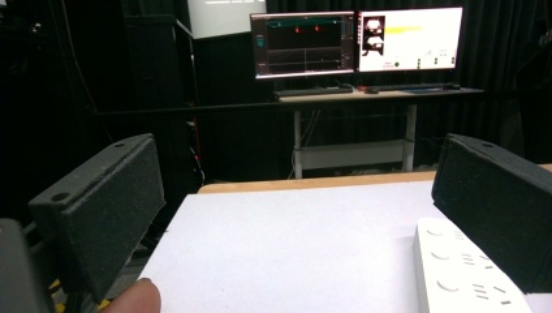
what depth is point (x=48, y=43) at Answer: 1073 millimeters.
Need depth of point (x=331, y=103) from the camera. Answer: 1241 millimeters.
For this image, is point (x=383, y=20) less than 900 millimeters away from the camera? Answer: Nope.
